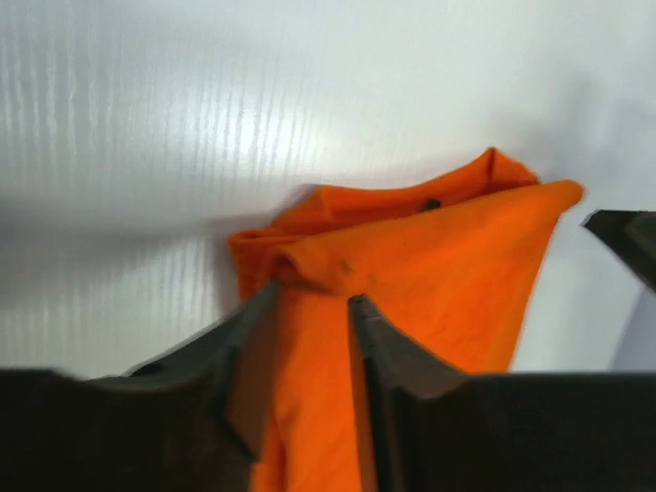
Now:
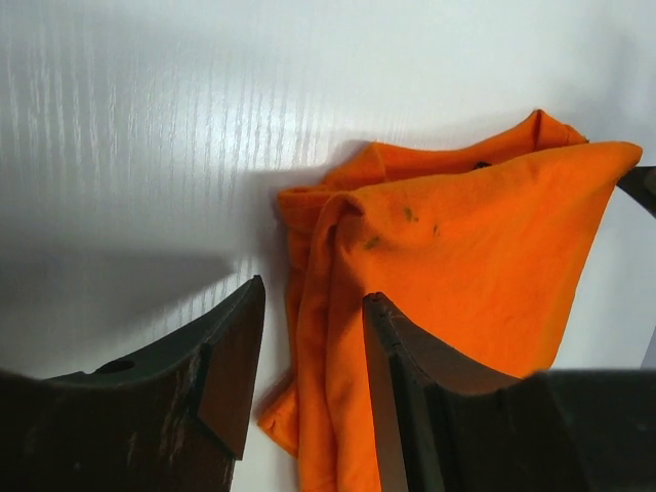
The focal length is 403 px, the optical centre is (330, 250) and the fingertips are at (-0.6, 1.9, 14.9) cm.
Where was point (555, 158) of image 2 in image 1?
[498, 202]
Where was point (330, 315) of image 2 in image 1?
[273, 345]
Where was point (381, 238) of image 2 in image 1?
[317, 287]
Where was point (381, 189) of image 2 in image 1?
[319, 241]
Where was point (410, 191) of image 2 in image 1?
[348, 242]
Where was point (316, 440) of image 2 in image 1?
[266, 456]
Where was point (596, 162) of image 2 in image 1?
[539, 201]
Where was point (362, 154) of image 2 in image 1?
[309, 199]
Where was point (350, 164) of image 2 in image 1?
[298, 207]
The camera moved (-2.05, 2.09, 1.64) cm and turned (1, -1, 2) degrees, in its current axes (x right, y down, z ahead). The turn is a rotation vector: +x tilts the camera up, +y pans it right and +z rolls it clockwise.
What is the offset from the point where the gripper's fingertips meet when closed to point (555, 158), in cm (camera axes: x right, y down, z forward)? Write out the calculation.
In image 1: (498, 202)
Lens distortion: small
Without the rotation = (498, 202) rotated by (-1, 1, -2) degrees = (504, 203)
Disparity in x = 504 - 555 = -51 px
Pixels from centre = 504 - 330 = 174 px
Depth = (focal length * move right - pixels from centre * move ahead) / disparity = (403 * (-2.05) - 174 * 1.64) / (-51) = (-826.15 - 285.36) / (-51) = -1111.51 / (-51) = 21.8 cm
Right of the camera: about 12.3 cm
Down from the camera: about -5.1 cm
From the fingertips = (right, down, depth) - fingertips = (12.3, -5.1, 21.8) - (-0.6, 1.9, 14.9) = (12.9, -7.0, 6.9) cm
Between the fingers? no
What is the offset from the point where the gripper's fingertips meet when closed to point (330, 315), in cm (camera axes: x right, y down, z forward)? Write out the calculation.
In image 1: (273, 345)
Lens distortion: small
Without the rotation = (273, 345) rotated by (-1, 1, -2) degrees = (283, 354)
Disparity in x = 283 - 330 = -47 px
Pixels from centre = 283 - 330 = -47 px
Depth = (focal length * move right - pixels from centre * move ahead) / disparity = (403 * (-2.05) - (-47) * 1.64) / (-47) = (-826.15 - (-77.08)) / (-47) = -749.07 / (-47) = 15.9 cm
Right of the camera = (x - centre x) * depth / focal length = (330 - 330) * 15.9 / 403 = 0.0 cm
Down from the camera = (y - centre y) * depth / focal length = (315 - 250) * 15.9 / 403 = 2.6 cm
From the fingertips = (right, down, depth) - fingertips = (0.0, 2.6, 15.9) - (-0.6, 1.9, 14.9) = (0.6, 0.7, 1.0) cm
Between the fingers? maybe
